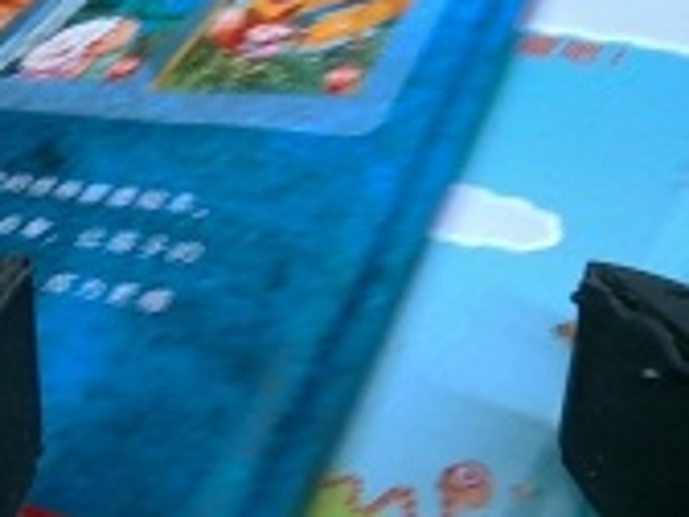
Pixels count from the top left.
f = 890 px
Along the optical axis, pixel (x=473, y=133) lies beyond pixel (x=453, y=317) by 2.7 centimeters.
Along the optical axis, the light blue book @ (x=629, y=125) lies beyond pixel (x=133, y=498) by 5.2 centimeters.
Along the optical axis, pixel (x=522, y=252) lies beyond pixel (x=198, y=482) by 2.4 centimeters.
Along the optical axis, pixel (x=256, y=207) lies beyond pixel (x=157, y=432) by 3.3 centimeters.
